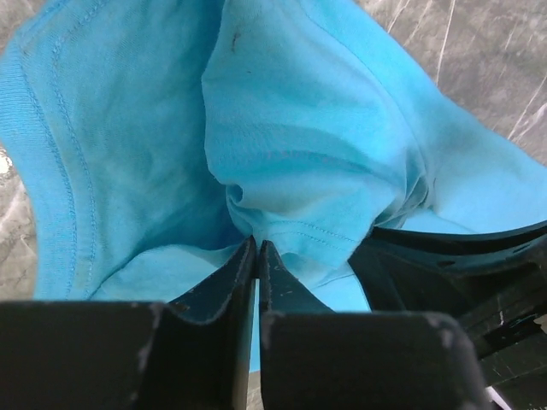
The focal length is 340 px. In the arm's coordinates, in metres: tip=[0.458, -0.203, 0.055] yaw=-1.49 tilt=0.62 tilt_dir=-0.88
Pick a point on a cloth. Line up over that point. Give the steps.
Cloth: at (290, 162)
Spot straight below the gripper: (238, 222)
Error right in the picture ≈ 0.028 m
Error up in the picture ≈ 0.027 m
Picture right, in the arm's axes = (cos(yaw), sin(yaw)) = (cos(-1.49), sin(-1.49)) = (0.081, -0.997)
Picture up, in the arm's axes = (-sin(yaw), cos(yaw)) = (0.997, 0.081)
Move = error right × picture right + error up × picture up = 0.028 × (0.081, -0.997) + 0.027 × (0.997, 0.081) = (0.029, -0.026) m
Target = tip + move = (0.458, -0.203) + (0.029, -0.026) = (0.487, -0.229) m
Length of the move = √(0.029² + (-0.026)²) = 0.039 m
Lined up already (within 0.02 m)? 0.039 ≥ 0.02, so no
